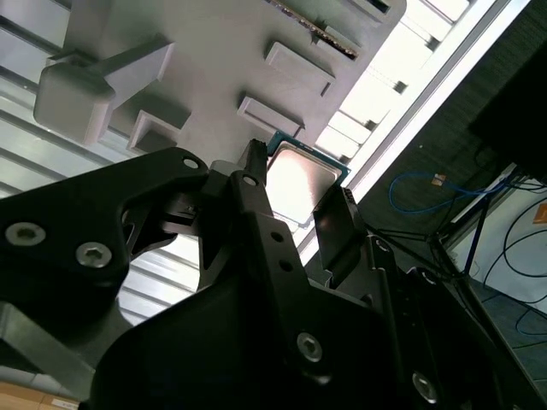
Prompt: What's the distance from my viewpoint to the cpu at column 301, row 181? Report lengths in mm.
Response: The camera is 152 millimetres from the cpu at column 301, row 181.

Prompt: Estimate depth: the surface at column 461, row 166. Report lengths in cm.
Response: I'd say 127.6 centimetres.

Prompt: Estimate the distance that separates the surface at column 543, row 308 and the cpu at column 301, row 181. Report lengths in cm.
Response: Looks like 186.7 centimetres.

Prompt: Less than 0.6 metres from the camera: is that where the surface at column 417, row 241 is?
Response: Nope

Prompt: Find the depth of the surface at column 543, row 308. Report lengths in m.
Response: That's 1.499 metres.

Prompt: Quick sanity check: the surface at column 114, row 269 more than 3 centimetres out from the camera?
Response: Yep

